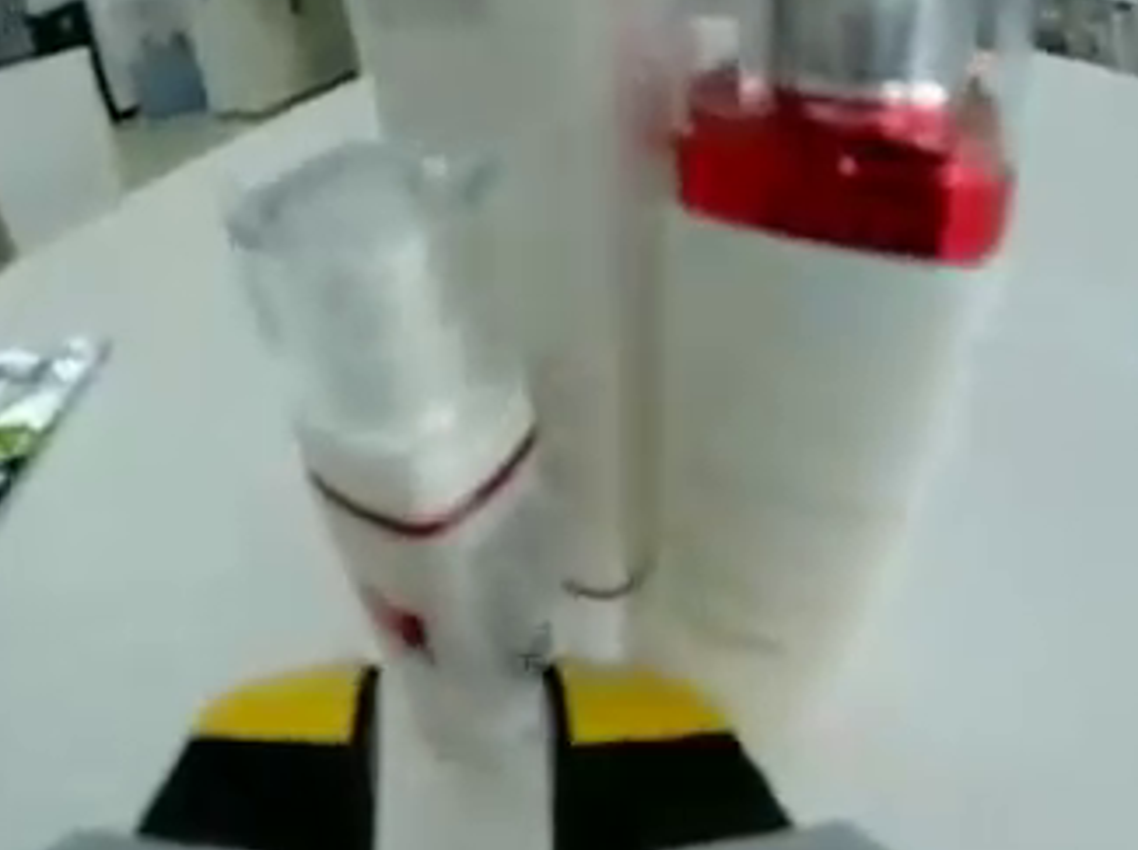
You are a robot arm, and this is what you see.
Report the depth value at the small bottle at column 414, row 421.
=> 88 millimetres.
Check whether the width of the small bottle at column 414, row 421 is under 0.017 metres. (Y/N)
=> N
